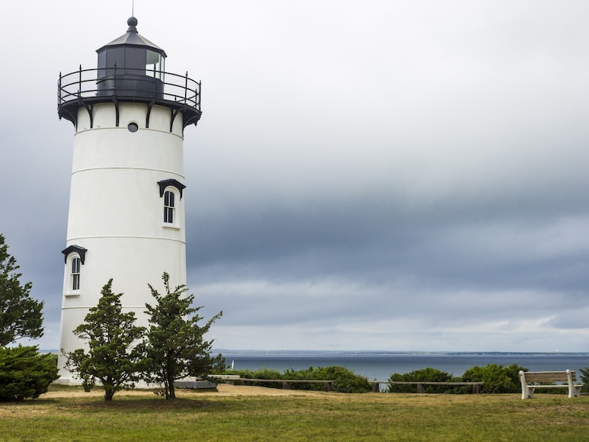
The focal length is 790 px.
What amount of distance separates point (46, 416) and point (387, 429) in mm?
7381

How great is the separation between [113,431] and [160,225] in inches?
529

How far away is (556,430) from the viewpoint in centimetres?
1472

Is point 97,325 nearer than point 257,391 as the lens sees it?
Yes

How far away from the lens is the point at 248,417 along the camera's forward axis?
17.2 meters

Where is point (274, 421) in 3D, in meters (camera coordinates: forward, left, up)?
(16.38, 0.41, -4.15)

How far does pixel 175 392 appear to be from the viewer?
24992 mm

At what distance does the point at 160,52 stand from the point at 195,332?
41.1 feet

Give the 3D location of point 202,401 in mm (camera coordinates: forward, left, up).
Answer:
(20661, 2400, -4713)

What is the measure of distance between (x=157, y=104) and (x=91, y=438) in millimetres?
16139

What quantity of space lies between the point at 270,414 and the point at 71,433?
4946 mm

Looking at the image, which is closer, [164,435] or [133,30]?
[164,435]

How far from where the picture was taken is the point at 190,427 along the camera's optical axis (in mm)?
15499

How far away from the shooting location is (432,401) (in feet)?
69.7

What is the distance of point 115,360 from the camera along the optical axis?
20128mm

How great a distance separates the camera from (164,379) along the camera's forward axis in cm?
2071

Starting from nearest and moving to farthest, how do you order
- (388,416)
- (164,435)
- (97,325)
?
(164,435), (388,416), (97,325)

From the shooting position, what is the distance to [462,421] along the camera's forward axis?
16.2 meters

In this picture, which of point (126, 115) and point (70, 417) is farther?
point (126, 115)

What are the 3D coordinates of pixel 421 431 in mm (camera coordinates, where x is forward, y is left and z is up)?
(14742, -2374, -3930)

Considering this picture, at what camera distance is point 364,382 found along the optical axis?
90.9 feet

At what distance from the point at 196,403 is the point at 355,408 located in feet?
13.4

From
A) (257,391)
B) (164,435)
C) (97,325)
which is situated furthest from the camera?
(257,391)
